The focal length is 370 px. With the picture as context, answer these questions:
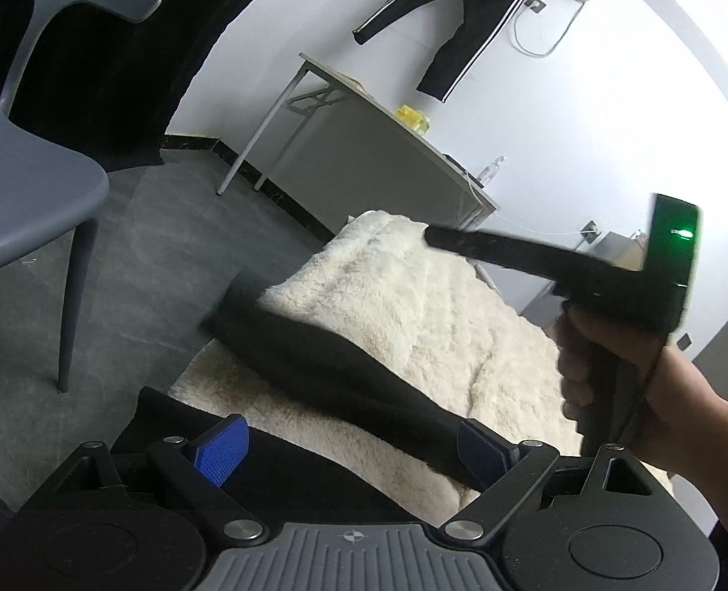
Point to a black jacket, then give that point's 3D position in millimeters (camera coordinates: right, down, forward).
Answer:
(455, 42), at (436, -1213, 1437)

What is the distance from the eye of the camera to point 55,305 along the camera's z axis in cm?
68.6

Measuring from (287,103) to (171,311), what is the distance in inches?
45.72

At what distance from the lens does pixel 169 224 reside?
1235 millimetres

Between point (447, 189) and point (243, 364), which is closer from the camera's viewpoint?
point (243, 364)

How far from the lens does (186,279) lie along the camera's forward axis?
1.097 m

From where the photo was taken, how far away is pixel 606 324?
0.186 m

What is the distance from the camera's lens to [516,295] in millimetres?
1800

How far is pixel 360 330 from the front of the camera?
35.4cm

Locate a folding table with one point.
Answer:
(390, 112)

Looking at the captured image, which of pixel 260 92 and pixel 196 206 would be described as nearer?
pixel 196 206

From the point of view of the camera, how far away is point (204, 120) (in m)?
1.725

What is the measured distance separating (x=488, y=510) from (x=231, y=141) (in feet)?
7.300

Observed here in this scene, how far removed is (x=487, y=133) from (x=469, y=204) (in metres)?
0.501

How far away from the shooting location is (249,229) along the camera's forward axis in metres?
1.596

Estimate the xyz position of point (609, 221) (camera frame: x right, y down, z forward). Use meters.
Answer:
(1.244, -0.414, 1.589)

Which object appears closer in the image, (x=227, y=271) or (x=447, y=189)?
(x=227, y=271)

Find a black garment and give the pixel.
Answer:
(316, 364)

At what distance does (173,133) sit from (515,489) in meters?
2.046

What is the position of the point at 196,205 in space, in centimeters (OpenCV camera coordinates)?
(-70.3, -39.9, 145.5)

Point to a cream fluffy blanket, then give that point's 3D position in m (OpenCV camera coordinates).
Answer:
[416, 305], at (0.069, 0.012, 0.496)
